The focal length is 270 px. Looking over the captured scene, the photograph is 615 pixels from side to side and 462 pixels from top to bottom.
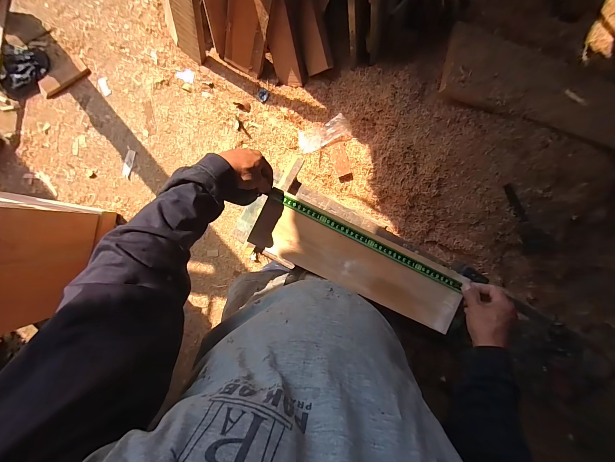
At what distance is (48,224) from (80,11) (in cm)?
110.7

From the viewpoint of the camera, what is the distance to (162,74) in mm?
1325

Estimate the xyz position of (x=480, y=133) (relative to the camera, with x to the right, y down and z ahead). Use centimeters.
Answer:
(65.2, -36.6, 102.9)

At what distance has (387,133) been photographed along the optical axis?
1.075m

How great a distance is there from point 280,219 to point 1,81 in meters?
1.657

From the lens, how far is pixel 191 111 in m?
1.328

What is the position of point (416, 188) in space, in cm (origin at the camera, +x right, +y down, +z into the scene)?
(43.9, -17.0, 110.2)

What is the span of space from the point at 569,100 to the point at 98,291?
1593 millimetres

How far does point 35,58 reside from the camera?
1.277 metres

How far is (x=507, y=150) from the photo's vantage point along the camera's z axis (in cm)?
103.0

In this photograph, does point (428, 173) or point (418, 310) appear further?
point (428, 173)

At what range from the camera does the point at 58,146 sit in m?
1.317

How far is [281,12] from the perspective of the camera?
1048mm

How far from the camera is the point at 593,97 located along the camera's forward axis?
105.2 cm

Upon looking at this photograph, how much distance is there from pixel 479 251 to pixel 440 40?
0.881 metres

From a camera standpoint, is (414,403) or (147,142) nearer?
(414,403)

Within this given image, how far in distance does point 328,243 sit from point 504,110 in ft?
3.181

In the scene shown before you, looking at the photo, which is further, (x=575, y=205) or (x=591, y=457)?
(x=591, y=457)

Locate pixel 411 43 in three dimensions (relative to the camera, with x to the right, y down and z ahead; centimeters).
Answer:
(43.7, -78.6, 114.8)

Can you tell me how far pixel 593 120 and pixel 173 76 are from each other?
5.936 ft

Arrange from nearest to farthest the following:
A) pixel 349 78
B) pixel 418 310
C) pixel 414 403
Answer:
1. pixel 414 403
2. pixel 418 310
3. pixel 349 78

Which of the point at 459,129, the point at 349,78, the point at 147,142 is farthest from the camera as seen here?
the point at 147,142

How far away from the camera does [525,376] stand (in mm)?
934
